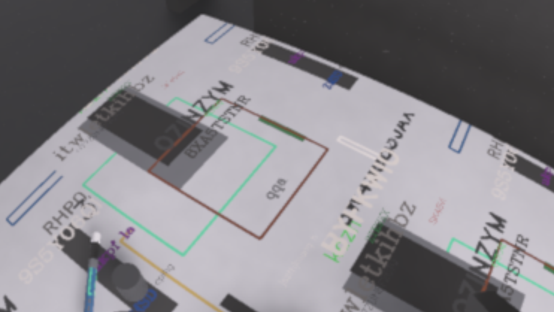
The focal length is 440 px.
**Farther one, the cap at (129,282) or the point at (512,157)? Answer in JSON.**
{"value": "point at (512,157)"}

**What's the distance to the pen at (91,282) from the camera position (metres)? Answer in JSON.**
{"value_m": 0.341}

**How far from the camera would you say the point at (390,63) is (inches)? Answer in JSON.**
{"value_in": 26.3}

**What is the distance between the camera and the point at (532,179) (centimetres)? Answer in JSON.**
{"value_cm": 43.3}

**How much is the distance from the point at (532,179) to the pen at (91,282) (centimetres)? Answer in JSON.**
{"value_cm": 46.0}

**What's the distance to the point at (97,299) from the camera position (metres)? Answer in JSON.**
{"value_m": 0.340}

